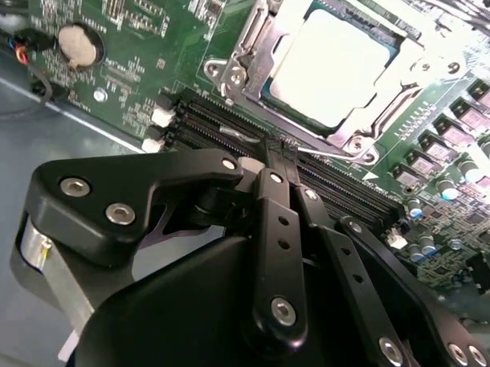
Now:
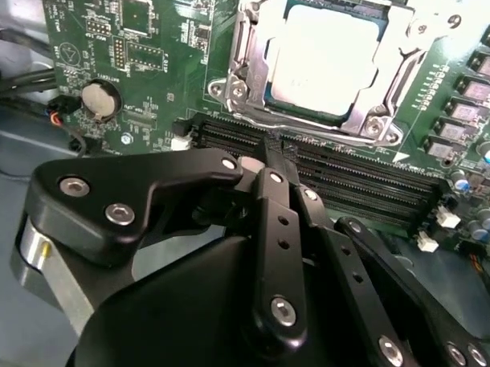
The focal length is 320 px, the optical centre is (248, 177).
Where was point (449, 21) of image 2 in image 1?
[449, 66]
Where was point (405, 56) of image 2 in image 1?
[403, 88]
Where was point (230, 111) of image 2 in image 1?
[223, 95]
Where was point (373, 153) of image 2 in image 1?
[347, 168]
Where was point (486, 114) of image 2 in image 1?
[453, 156]
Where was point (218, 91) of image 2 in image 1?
[215, 71]
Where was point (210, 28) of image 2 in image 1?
[223, 5]
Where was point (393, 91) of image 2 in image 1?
[383, 117]
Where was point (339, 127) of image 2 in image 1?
[325, 137]
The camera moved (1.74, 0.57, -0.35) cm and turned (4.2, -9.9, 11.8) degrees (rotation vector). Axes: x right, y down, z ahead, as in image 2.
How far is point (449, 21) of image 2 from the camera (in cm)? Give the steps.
In image 1: (449, 66)
Lens distortion: small
Corrected for the turn = (449, 66) rotated by (-4.2, 9.9, -11.8) degrees = (499, 31)
Parallax in x = 499 − 449 = 50 px
Pixels from centre = 499 − 248 = 251 px
Depth = (focal length × move right − pixels from centre × move ahead) ÷ parallax = (320 × 1.74 − 251 × (-0.35)) ÷ 50 = (556.8 − (-87.85)) ÷ 50 = 644.65 ÷ 50 = 12.9 cm
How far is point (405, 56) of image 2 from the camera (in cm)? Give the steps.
In image 1: (403, 88)
Lens distortion: small
Corrected for the turn = (403, 88) rotated by (-4.2, 9.9, -11.8) degrees = (451, 67)
Parallax in x = 451 − 405 = 46 px
Pixels from centre = 451 − 248 = 203 px
Depth = (focal length × move right − pixels from centre × move ahead) ÷ parallax = (320 × 1.74 − 203 × (-0.35)) ÷ 46 = (556.8 − (-71.05)) ÷ 46 = 627.85 ÷ 46 = 13.6 cm
